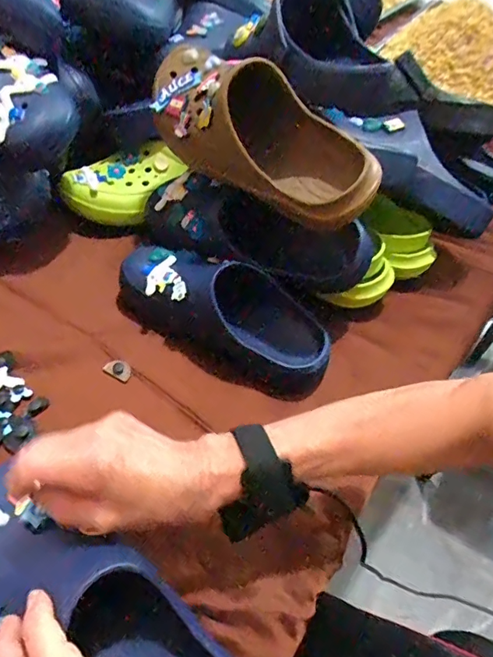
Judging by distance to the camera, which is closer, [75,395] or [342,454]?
[342,454]

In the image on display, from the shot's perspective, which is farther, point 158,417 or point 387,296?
point 387,296

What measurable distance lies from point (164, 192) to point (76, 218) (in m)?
0.136

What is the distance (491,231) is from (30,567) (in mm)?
693

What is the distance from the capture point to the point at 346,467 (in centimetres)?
31.8

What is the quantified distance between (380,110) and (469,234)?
21.2 centimetres

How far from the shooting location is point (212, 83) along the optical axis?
45.4cm

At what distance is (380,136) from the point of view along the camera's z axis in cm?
61.6

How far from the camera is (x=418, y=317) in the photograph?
59.9cm

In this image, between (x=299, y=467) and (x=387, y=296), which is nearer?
(x=299, y=467)

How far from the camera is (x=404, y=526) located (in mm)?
973

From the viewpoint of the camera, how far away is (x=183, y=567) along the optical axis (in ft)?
1.212

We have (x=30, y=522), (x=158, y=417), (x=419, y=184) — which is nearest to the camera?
(x=30, y=522)

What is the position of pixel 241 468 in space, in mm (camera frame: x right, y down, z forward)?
(-3, 94, 307)

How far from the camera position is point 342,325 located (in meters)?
0.558

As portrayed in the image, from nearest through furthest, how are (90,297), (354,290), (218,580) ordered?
(218,580)
(354,290)
(90,297)

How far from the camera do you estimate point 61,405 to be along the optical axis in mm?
464

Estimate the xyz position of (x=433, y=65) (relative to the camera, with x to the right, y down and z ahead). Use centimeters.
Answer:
(39.6, -55.8, 96.9)

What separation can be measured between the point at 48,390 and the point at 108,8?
49.1cm

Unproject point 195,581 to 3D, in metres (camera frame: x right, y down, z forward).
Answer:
(-0.041, 0.203, 0.366)

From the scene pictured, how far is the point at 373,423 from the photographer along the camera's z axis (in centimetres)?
32.0

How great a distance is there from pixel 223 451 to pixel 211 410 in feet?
0.617

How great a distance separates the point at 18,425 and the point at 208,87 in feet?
1.254
